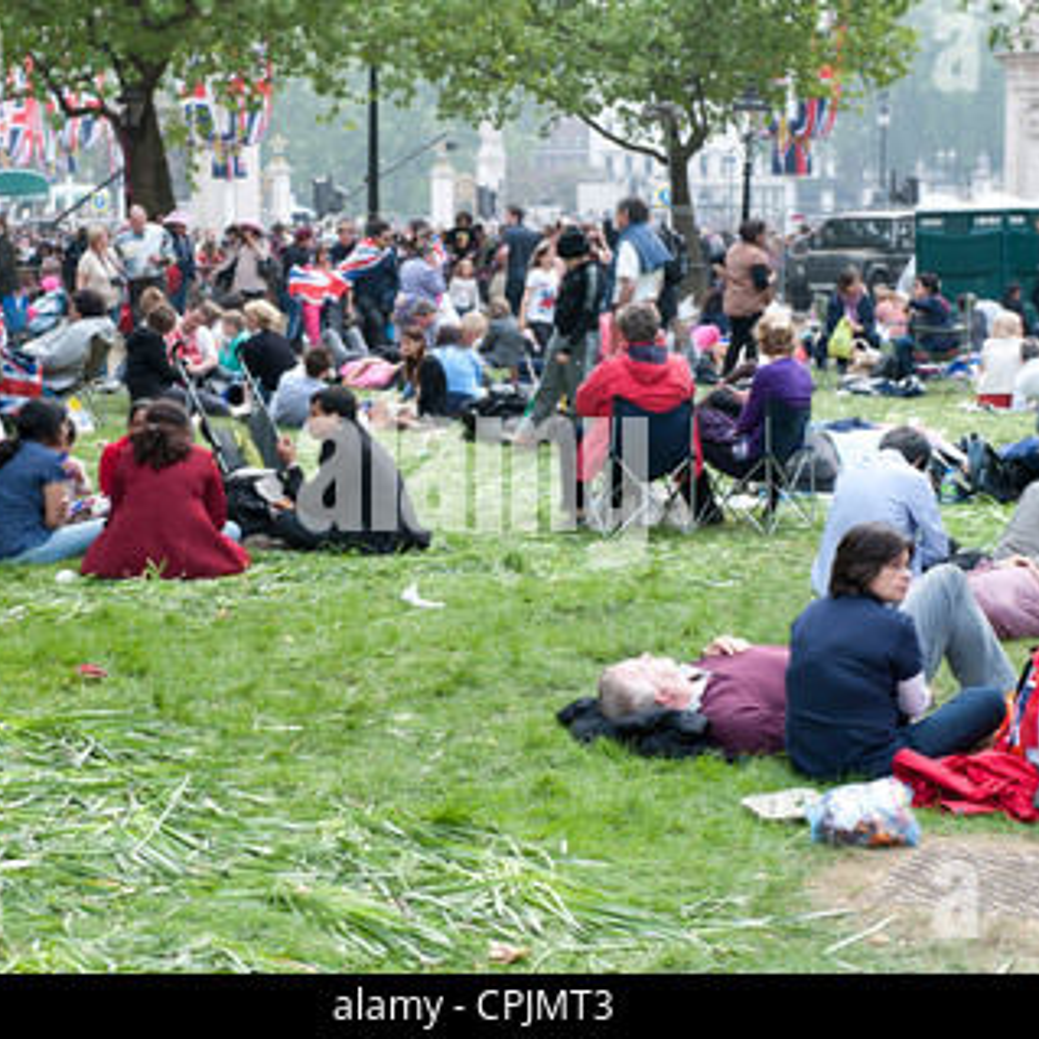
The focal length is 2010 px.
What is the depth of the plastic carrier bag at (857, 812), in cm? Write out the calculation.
Edge pixels: (806, 816), (916, 815)
Physical span ≈ 36.4 cm
Apparent span = √((916 - 806)² + (816 - 815)²) = 110 px
Depth = focal length × physical span / apparent span = 2010 × 36.4 / 110 = 665.1 cm
